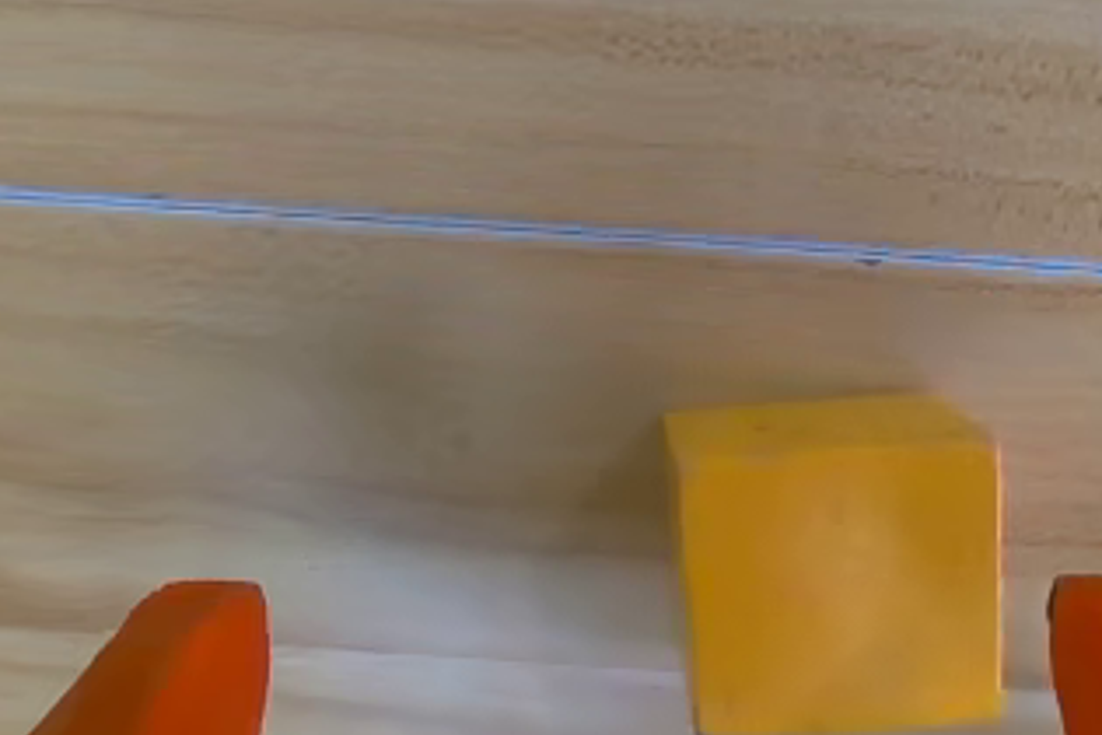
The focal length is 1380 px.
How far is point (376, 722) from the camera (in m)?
0.220
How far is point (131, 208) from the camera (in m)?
0.197
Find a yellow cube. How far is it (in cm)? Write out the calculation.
Position in the image: (837, 519)
Edges: (684, 579), (998, 556)
Size in the image = √((998 − 684)² + (579 − 556)²) = 315 px
Physical size ≈ 3.9 cm
Distance from the camera = focal length × physical size / size in the image = 1380 × 3.9 / 315 = 17.1 cm
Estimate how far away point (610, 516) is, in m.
0.211
